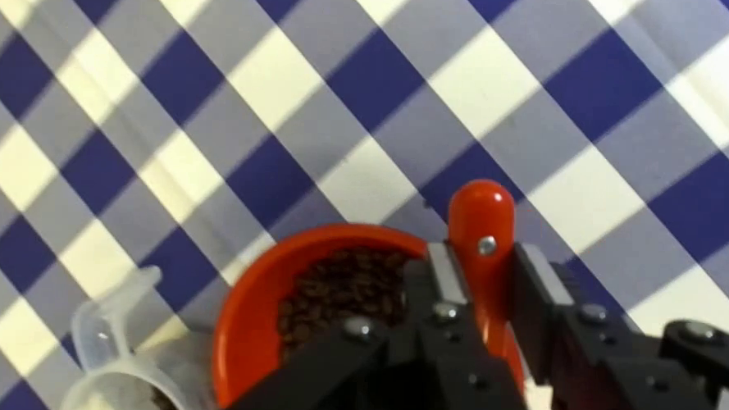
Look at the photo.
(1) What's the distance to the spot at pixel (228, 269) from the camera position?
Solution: 0.383m
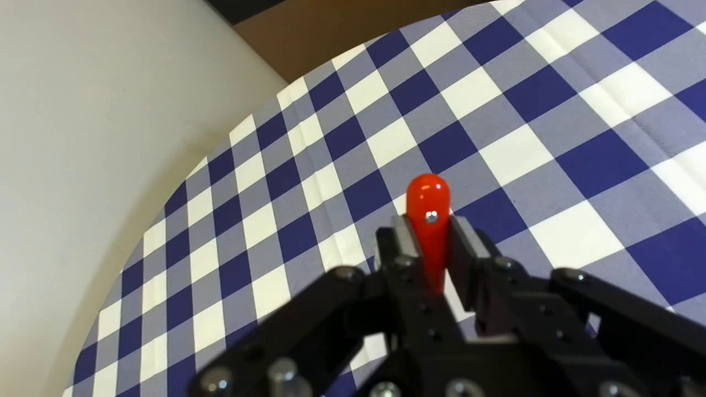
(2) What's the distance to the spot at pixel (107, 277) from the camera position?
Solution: 0.702m
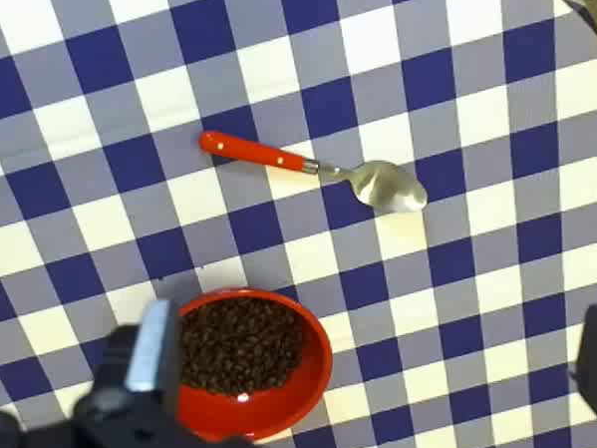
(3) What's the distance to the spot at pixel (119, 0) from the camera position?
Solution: 0.527m
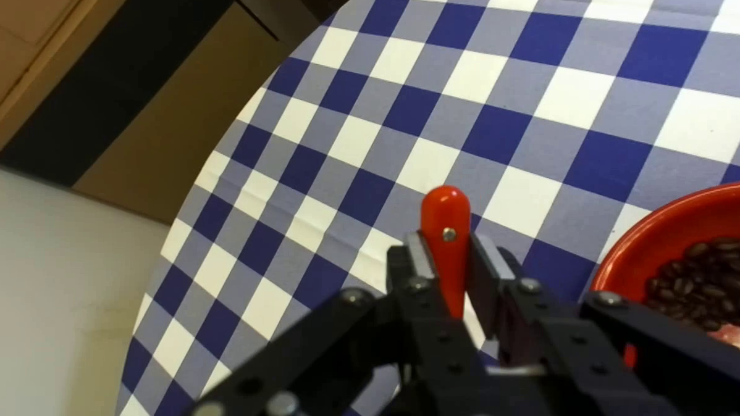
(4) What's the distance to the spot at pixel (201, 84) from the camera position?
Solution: 0.974m
